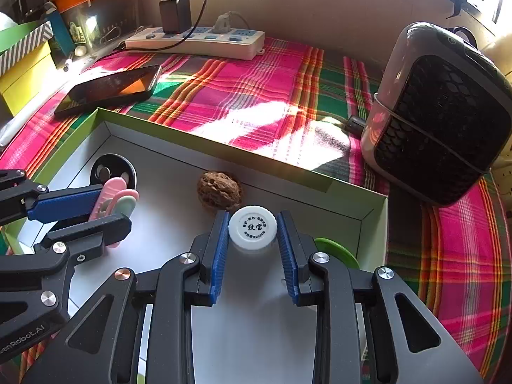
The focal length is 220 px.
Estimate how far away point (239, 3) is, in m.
0.359
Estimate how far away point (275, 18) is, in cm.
35.9
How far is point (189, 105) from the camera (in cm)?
21.6
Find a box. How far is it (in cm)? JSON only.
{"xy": [253, 317], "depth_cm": 10.2}
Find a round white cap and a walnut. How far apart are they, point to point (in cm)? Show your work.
Round white cap: pixel (253, 224), depth ≈ 11.4 cm
Walnut: pixel (220, 190), depth ≈ 12.3 cm
Difference in the image plane ≈ 2.5 cm
Depth difference = 12.3 - 11.4 = 0.9 cm
Distance = sqrt(difference in the image plane^2 + depth difference^2) = sqrt(2.5^2 + 0.9^2) = 2.7 cm
